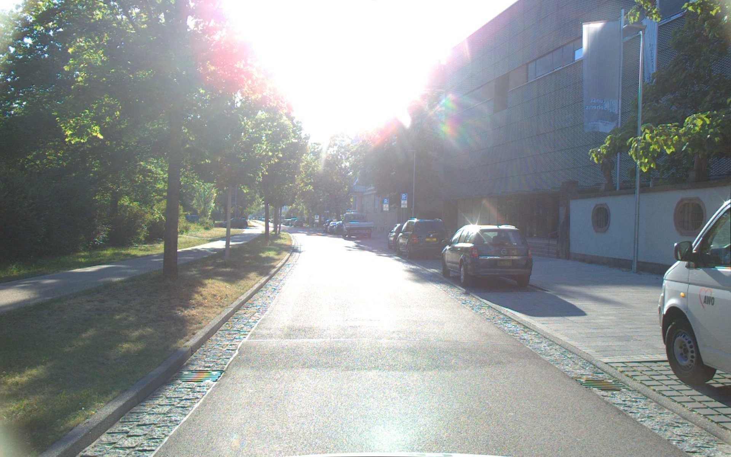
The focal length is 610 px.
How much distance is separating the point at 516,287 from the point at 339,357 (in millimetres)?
9218

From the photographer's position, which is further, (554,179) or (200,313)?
(554,179)

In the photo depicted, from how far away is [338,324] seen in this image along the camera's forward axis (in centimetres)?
949

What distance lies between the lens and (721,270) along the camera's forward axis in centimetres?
584

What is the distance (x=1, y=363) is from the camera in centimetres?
611

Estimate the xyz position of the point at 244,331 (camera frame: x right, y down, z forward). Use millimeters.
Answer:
(-1829, 1462, 8849)

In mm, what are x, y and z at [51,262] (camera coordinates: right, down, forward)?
(-8614, 976, 16569)

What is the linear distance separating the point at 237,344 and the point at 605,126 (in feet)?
66.1

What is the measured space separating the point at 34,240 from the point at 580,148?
1049 inches

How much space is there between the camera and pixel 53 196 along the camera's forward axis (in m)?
17.1

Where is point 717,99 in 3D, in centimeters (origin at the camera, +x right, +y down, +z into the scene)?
(962, -330, 1708)

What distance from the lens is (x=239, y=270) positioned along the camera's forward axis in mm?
16959

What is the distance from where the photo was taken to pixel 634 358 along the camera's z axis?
7.57 metres

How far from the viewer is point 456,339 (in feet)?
27.6

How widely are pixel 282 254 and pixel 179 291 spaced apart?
14219 millimetres

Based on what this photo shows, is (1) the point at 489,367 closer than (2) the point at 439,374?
No

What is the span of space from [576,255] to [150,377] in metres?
20.8

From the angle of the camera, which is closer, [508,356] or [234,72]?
[508,356]

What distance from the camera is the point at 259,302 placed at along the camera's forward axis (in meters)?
12.0

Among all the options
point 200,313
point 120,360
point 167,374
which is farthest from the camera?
point 200,313

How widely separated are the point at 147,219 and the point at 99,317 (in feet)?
72.7

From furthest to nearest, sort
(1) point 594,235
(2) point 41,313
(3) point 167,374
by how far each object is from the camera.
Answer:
(1) point 594,235 → (2) point 41,313 → (3) point 167,374

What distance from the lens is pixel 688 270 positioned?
6493 mm
